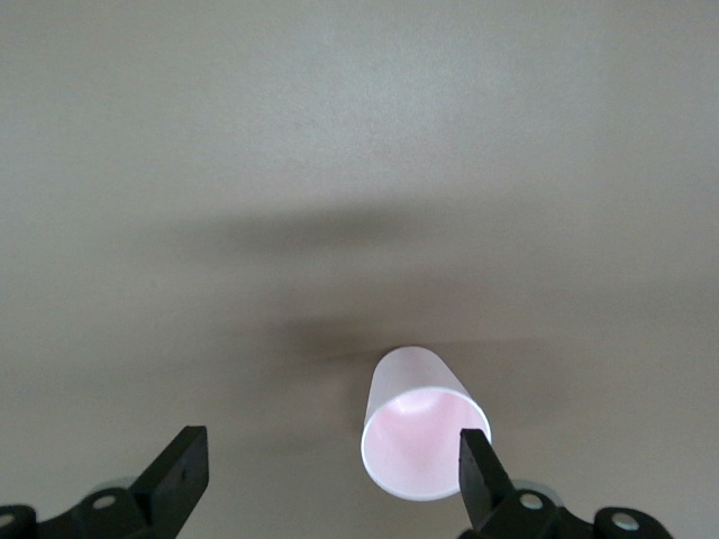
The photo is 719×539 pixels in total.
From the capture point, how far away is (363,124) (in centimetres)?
28.1

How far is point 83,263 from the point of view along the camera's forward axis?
0.297 m

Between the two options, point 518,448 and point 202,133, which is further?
point 518,448

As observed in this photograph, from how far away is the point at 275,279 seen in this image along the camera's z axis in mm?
304

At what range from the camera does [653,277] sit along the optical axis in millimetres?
313

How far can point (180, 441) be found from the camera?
0.136 metres

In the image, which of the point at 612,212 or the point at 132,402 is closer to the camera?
the point at 612,212

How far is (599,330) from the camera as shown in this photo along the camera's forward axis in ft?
1.057

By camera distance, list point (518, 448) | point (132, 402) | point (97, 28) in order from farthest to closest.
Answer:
point (518, 448) → point (132, 402) → point (97, 28)

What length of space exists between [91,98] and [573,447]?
42.8 cm

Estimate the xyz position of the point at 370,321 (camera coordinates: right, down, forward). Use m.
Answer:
(0.005, 0.034, 0.315)

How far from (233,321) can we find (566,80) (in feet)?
0.907

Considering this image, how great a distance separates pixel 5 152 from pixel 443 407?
34.0 centimetres

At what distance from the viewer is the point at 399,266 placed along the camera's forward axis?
12.01 inches

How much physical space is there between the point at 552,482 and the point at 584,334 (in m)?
0.131

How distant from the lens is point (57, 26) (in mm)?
261

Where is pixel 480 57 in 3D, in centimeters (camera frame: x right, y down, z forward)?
(7.4, -13.7, 27.3)

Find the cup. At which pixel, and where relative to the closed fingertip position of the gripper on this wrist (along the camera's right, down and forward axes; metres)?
(418, 438), offset (0.049, 0.053, 0.141)
